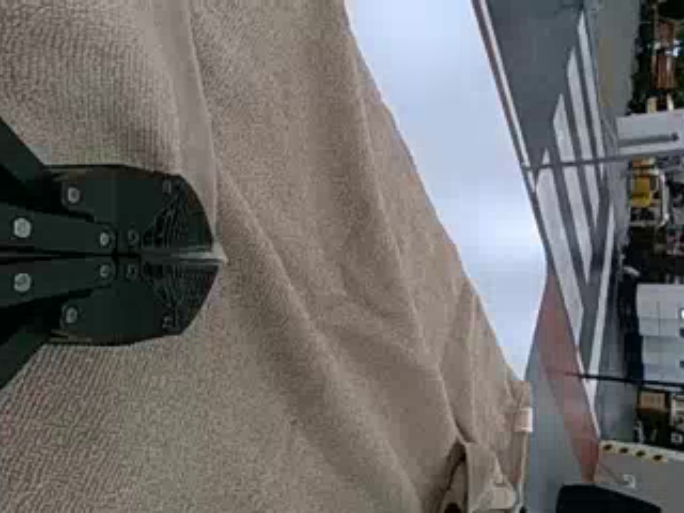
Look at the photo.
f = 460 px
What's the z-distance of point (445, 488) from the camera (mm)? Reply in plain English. The distance between the lens and point (445, 488) is 384 mm.
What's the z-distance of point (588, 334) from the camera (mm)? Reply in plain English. The distance between the lens and point (588, 334) is 5338 mm.
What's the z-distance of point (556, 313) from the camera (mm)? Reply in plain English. The distance between the lens and point (556, 313) is 4197 mm.
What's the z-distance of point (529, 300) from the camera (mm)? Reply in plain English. The distance between the lens and point (529, 300) is 628 mm.
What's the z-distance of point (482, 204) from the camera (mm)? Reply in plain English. The distance between the lens and point (482, 204) is 502 mm.
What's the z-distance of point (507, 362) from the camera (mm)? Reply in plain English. The distance between the lens and point (507, 362) is 561 mm.
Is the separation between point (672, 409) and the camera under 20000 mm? yes
